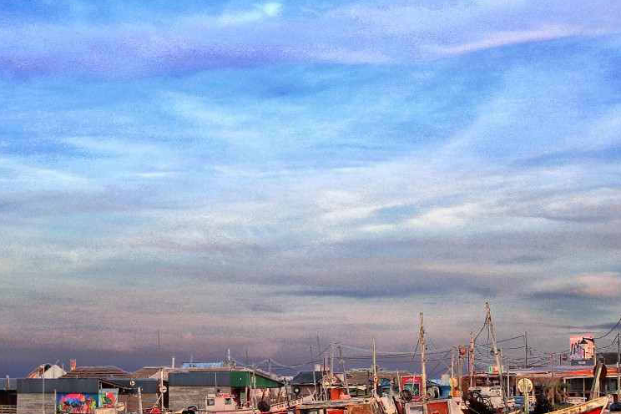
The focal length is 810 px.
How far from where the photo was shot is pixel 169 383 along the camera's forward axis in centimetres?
6995

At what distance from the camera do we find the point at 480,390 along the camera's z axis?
4053cm

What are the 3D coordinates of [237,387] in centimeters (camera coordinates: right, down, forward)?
(-696, 1730, 7676)

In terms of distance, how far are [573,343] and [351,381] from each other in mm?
21506

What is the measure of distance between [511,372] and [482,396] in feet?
90.3

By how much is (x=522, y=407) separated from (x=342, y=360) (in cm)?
2091

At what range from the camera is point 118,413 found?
3948cm

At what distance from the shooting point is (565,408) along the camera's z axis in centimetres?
3432

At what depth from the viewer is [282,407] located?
43266mm

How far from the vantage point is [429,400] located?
120 feet

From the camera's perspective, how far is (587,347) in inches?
2892

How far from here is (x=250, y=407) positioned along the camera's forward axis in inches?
2464

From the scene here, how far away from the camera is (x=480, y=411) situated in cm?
3576

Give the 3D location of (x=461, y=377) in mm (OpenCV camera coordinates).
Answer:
(12659, 14292, 67043)

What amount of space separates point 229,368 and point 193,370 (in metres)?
4.45

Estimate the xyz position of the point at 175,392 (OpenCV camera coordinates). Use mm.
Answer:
(-12446, 17200, 74310)
